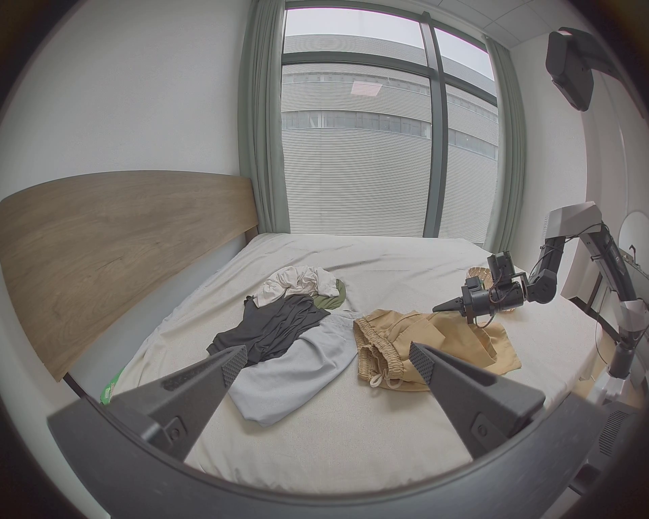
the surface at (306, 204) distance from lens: 147 centimeters.
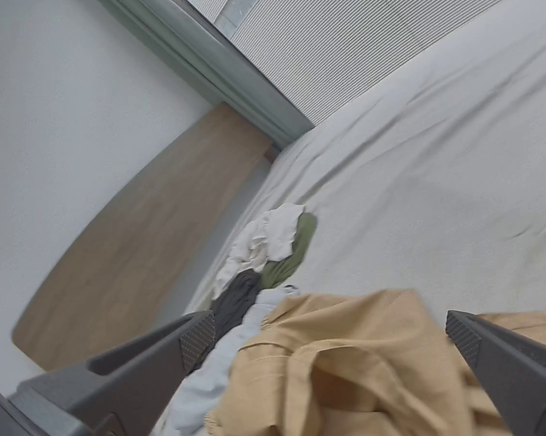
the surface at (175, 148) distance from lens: 117 centimeters.
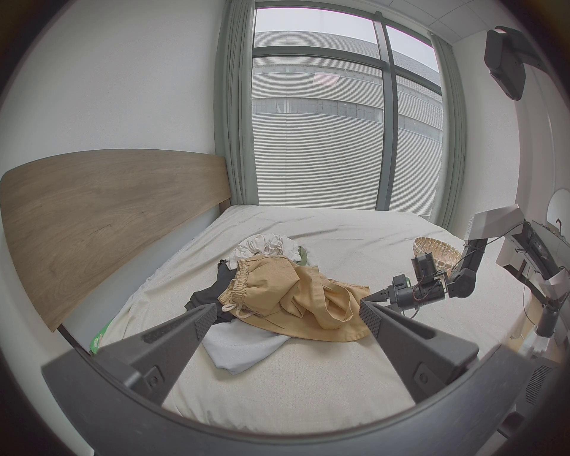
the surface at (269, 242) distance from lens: 64 centimeters.
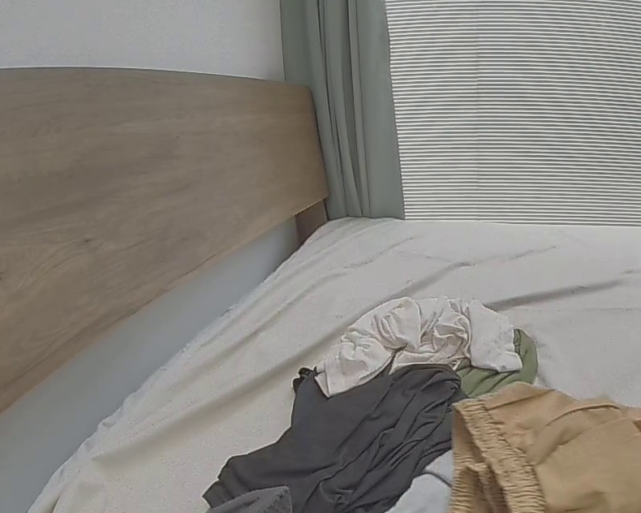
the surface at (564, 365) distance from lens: 54 centimeters.
